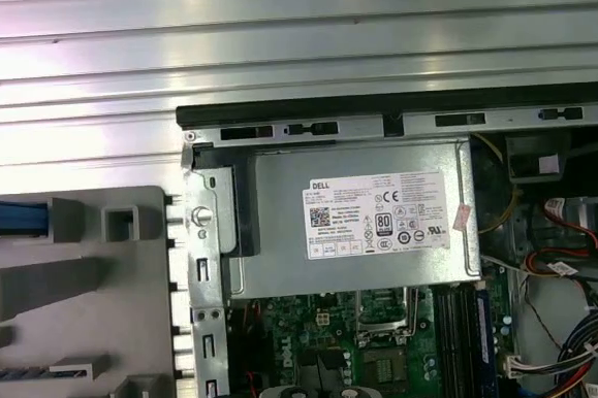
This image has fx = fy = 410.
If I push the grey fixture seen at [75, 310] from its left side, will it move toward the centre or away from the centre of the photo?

Toward the centre.

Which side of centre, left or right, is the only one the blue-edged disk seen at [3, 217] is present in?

Left.

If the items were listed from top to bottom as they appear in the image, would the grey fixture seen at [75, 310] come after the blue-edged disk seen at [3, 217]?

Yes.

